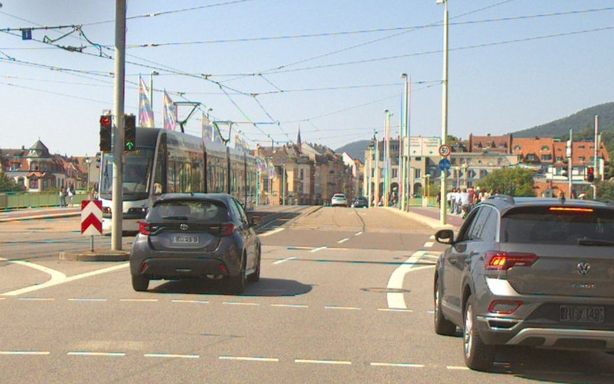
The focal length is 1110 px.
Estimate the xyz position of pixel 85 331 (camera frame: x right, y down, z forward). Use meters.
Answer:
(-2.41, 1.44, 11.96)

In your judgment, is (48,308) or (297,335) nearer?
(297,335)

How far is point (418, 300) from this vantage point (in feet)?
55.8

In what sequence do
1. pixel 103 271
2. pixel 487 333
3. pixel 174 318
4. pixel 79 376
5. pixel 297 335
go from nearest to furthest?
pixel 79 376, pixel 487 333, pixel 297 335, pixel 174 318, pixel 103 271

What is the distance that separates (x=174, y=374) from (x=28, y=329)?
11.5 feet

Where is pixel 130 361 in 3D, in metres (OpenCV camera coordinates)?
(-1.58, 1.44, 9.82)

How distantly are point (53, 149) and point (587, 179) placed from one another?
26981 millimetres

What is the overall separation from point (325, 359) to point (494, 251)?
186cm

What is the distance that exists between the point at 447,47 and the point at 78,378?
156 ft

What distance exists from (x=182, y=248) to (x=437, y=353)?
19.8ft

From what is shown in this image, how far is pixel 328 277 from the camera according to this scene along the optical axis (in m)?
20.8

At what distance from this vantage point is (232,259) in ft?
53.1

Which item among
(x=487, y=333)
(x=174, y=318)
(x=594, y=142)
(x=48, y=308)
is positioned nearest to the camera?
(x=487, y=333)

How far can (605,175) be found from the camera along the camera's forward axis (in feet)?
149

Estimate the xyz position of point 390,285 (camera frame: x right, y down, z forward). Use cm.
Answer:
(144, 155, 1937)

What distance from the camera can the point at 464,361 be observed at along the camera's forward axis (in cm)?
1071

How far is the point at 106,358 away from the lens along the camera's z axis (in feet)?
33.4

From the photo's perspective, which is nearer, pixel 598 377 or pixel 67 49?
pixel 598 377

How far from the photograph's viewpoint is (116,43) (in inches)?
1022

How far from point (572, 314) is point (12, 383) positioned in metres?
4.64

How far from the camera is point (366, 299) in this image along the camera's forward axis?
1673 cm

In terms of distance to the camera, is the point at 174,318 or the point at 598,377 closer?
the point at 598,377

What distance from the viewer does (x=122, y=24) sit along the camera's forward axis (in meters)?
26.1
